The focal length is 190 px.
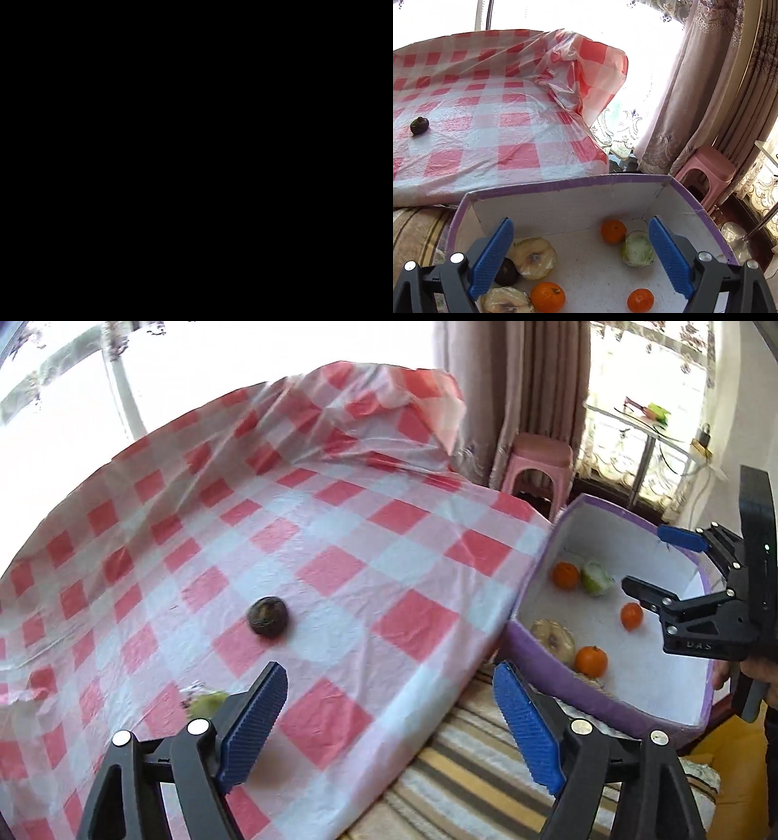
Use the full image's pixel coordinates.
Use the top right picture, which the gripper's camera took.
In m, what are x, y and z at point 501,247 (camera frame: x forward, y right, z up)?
(0.087, -0.046, -0.049)

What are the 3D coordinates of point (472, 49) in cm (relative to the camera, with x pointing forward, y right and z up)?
(51.5, -40.5, 39.7)

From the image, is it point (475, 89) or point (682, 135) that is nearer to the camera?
point (475, 89)

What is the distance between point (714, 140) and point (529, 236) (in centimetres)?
140.0

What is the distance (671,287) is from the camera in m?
0.232

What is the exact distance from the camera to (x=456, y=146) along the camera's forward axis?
9.50 inches

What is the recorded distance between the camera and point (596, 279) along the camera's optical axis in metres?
0.235

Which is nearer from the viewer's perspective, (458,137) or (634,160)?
(458,137)

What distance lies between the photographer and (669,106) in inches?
37.02

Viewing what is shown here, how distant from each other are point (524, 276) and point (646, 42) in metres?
1.028

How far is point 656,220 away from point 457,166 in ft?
0.793

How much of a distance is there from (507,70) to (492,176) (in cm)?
48.3

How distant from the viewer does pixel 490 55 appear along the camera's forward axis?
1.753ft

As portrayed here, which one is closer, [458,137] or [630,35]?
[458,137]

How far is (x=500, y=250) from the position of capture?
8.4cm

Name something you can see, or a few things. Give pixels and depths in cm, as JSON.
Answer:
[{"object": "purple-rimmed white cardboard box", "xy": [569, 209], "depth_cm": 26.0}]

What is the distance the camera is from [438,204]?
17.3cm

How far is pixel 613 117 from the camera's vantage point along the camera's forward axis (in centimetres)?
111.0
